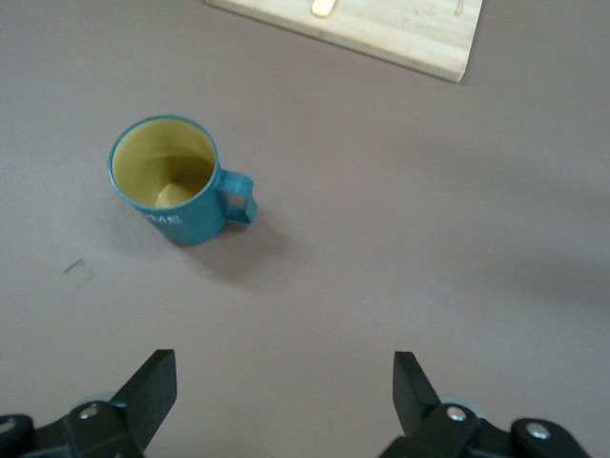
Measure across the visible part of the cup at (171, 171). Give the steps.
Real span ≈ 11.6 cm
Opposite edges: (128, 128), (224, 224)
Span in pixels = sqrt((224 - 128)^2 + (224 - 128)^2) = 136 px
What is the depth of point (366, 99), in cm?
43.0
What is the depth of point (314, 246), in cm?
36.8
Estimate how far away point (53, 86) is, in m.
0.410
